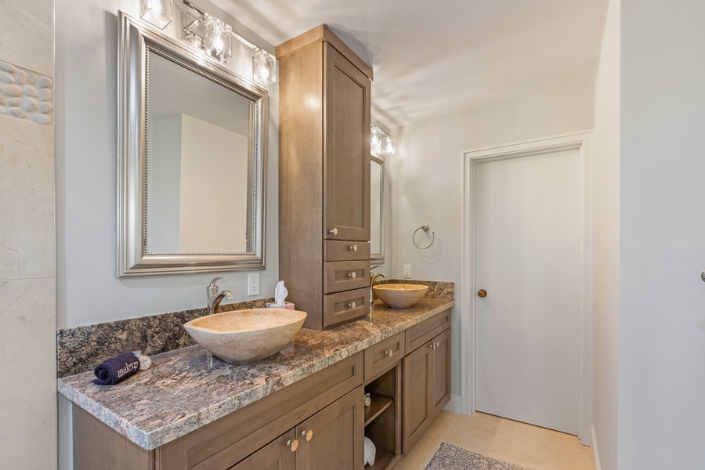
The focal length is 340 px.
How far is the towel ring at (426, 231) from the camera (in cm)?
291.6
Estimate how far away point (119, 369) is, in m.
1.04
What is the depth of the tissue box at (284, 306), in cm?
169.8
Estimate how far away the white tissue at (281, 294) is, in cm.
166.1
